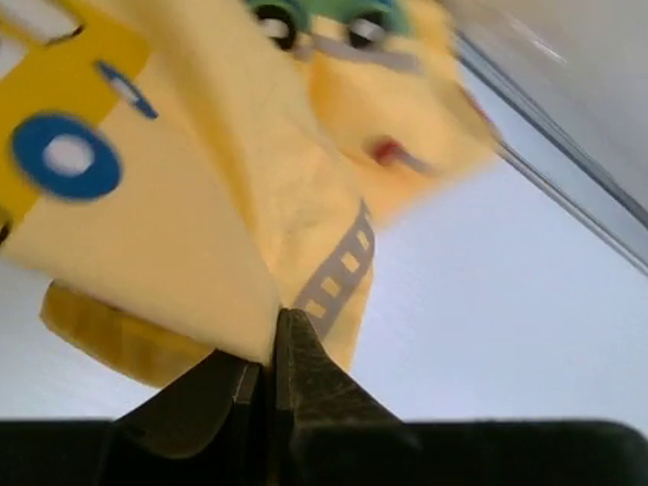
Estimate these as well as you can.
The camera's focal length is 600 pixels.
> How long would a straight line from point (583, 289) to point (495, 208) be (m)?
~0.090 meters
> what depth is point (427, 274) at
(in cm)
~29.8 centimeters
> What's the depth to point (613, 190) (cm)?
~36.6 centimeters
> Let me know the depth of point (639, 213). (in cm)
~38.2 centimeters
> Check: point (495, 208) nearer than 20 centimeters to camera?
No
